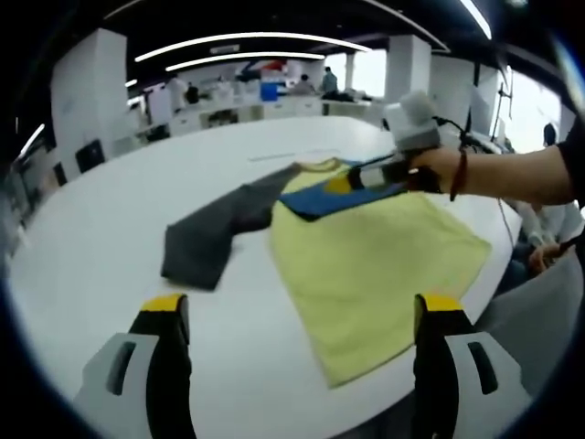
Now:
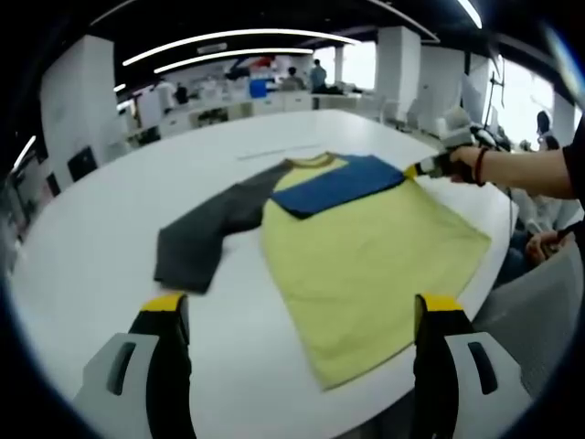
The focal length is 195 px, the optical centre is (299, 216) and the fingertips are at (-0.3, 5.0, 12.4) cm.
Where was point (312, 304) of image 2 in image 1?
[318, 303]
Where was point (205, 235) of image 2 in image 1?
[214, 234]
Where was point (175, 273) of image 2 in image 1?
[182, 269]
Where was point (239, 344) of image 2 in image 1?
[245, 340]
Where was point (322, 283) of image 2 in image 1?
[328, 283]
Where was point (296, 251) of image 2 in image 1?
[303, 251]
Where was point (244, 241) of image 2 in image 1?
[253, 241]
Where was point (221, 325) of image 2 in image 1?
[229, 321]
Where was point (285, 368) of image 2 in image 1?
[292, 364]
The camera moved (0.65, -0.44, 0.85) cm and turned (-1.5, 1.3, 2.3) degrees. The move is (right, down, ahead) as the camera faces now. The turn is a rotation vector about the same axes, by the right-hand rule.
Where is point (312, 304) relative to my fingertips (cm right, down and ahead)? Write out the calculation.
In image 1: (318, 303)
Lens distortion: small
Without the rotation = (318, 303) rotated by (1.5, -1.3, -2.3) degrees = (317, 296)
Shift in y = 296 - 304 = -8 px, too small to triangulate
Depth ~ 19.7 cm
Right of the camera ~ 1.4 cm
Down from the camera ~ 9.6 cm
Offset = (right, down, depth) - fingertips = (1.4, 9.6, 19.7) - (-0.3, 5.0, 12.4) = (1.7, 4.6, 7.3) cm
Between the fingers? no
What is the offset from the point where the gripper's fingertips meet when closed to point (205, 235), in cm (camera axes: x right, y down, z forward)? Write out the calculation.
In image 1: (214, 234)
Lens distortion: small
Without the rotation = (214, 234) rotated by (1.5, -1.3, -2.3) degrees = (210, 233)
Shift in x = 210 - 205 = 5 px, too small to triangulate
Depth ~ 27.7 cm
Right of the camera ~ -14.7 cm
Down from the camera ~ 3.0 cm
Offset = (right, down, depth) - fingertips = (-14.7, 3.0, 27.7) - (-0.3, 5.0, 12.4) = (-14.4, -2.0, 15.3) cm
Between the fingers? no
